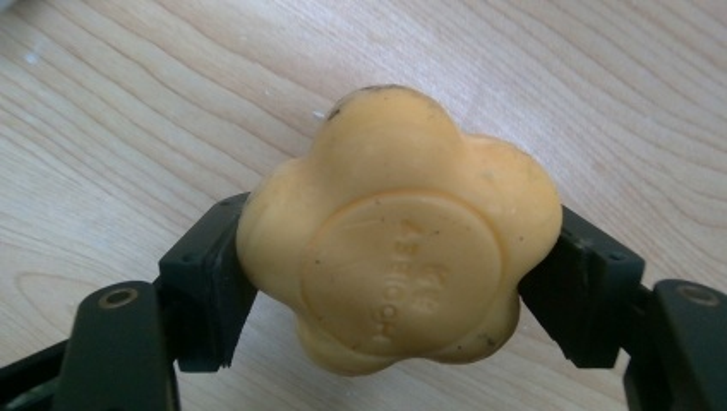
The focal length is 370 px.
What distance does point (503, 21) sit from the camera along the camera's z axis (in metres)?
0.124

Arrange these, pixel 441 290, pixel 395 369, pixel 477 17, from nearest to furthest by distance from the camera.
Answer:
pixel 441 290, pixel 477 17, pixel 395 369

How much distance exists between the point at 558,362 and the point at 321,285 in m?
0.126

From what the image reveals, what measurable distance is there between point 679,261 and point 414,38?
12.7 cm

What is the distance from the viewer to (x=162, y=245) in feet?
0.445

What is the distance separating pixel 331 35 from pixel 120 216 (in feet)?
0.323

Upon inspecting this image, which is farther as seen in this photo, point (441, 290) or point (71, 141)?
point (71, 141)

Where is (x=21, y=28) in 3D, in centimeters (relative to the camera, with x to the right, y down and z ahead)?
(-11.3, -5.9, 12.3)

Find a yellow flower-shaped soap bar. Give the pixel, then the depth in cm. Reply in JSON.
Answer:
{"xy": [398, 232], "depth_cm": 5.8}

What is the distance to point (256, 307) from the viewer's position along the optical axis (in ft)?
0.457

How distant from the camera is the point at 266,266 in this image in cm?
6.3

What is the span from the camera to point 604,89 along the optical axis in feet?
0.419

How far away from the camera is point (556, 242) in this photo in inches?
2.71

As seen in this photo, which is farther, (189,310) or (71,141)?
(71,141)

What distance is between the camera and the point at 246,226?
0.215ft

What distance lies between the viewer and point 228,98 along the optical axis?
0.127 m

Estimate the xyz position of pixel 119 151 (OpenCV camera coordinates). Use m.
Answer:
(-0.085, -0.019, 0.130)

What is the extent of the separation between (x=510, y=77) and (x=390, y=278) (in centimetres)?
9.8
